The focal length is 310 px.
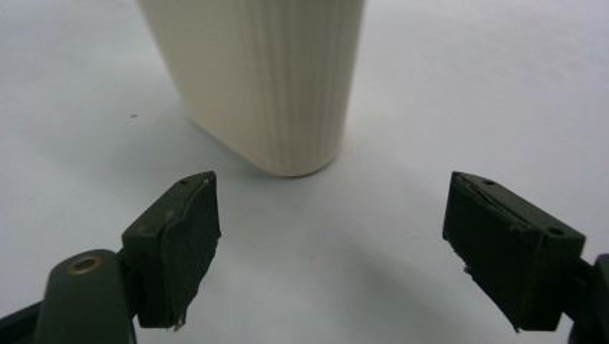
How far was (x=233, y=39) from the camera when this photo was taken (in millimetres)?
100

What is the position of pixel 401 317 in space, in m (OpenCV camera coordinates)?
(0.038, 0.057, 0.122)

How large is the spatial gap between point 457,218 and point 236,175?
0.343ft

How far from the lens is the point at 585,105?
0.586 ft

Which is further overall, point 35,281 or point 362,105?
point 362,105

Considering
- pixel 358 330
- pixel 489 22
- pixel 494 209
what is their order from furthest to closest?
pixel 489 22 → pixel 358 330 → pixel 494 209

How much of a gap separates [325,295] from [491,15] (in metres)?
0.232

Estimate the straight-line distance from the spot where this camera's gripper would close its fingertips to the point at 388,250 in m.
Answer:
0.046

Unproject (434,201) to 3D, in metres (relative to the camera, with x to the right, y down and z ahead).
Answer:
(0.062, 0.014, 0.148)

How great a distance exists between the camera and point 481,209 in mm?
78

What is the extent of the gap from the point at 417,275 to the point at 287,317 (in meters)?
0.056

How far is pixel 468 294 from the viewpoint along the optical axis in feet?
0.414

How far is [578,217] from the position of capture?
0.143 meters

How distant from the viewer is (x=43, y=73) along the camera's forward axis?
0.200 metres

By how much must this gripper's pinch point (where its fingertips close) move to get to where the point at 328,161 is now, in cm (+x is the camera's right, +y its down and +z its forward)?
(0.3, -1.2, 4.2)

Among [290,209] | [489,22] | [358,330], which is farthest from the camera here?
[489,22]

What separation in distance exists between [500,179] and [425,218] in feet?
0.151

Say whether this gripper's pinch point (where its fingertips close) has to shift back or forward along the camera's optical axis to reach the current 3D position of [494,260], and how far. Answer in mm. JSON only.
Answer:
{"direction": "back", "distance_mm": 37}

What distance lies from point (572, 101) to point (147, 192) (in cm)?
24.1

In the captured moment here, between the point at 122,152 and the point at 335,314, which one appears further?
the point at 122,152

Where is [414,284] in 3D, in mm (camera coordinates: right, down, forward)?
(46, 47, 128)

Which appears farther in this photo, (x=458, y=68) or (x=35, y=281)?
(x=458, y=68)

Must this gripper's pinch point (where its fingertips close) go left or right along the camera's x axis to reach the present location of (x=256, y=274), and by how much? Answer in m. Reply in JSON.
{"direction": "left", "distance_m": 0.029}

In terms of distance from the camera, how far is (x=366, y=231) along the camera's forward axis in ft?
0.463

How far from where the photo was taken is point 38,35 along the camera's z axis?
22.2 centimetres

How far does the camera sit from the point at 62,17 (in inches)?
9.18

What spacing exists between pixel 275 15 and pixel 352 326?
0.113 metres
